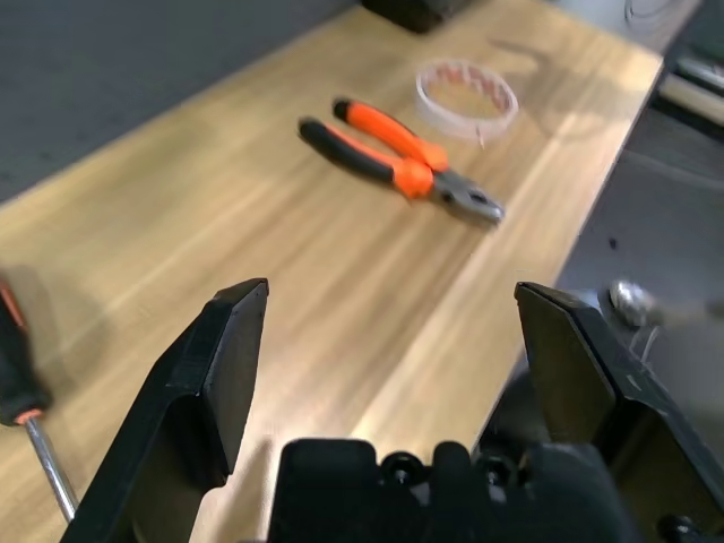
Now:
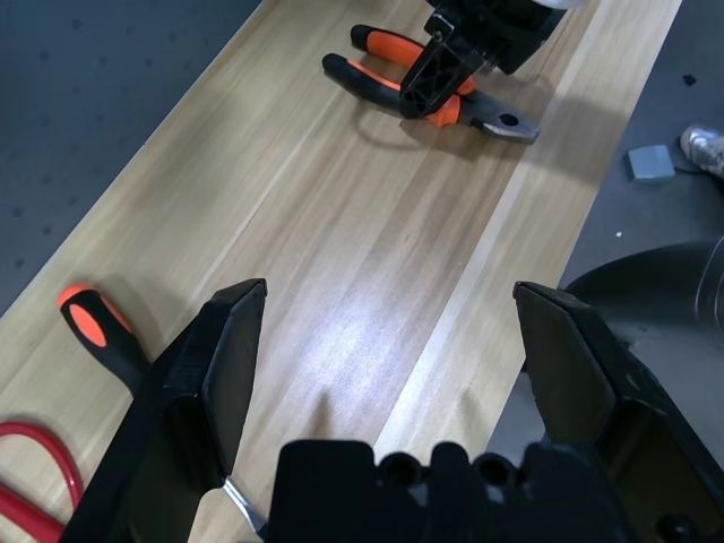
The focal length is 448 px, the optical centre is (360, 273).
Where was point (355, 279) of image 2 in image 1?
[304, 319]
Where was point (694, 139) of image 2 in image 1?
[621, 290]
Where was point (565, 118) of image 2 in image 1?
[527, 211]
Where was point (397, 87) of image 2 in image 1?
[374, 154]
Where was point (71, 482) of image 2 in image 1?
out of view
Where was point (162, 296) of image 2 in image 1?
[75, 299]
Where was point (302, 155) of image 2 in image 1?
[272, 191]
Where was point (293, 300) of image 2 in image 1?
hidden
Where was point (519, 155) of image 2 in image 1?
[485, 234]
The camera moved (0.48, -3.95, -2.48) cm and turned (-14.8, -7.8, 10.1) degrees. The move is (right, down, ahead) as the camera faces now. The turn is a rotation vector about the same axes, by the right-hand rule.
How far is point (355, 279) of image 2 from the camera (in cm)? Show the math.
Same point in image 1: (304, 319)
Lens distortion: small
Corrected for the turn = (304, 319) rotated by (14.8, 7.8, -10.1) degrees = (364, 207)
Disparity in y = 207 − 279 = -72 px
Pixels from centre = 207 − 273 = -66 px
Depth = (focal length × move down − pixels from centre × move ahead) ÷ disparity = (448 × (-3.95) − (-66) × (-2.48)) ÷ (-72) = (-1769.6 − 163.68) ÷ (-72) = -1933.28 ÷ (-72) = 26.9 cm
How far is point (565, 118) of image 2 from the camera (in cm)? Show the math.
Same point in image 1: (527, 211)
Lens distortion: small
Corrected for the turn = (527, 211) rotated by (14.8, 7.8, -10.1) degrees = (592, 38)
Disparity in y = 38 − 118 = -80 px
Pixels from centre = 38 − 273 = -235 px
Depth = (focal length × move down − pixels from centre × move ahead) ÷ disparity = (448 × (-3.95) − (-235) × (-2.48)) ÷ (-80) = (-1769.6 − 582.8) ÷ (-80) = -2352.4 ÷ (-80) = 29.4 cm
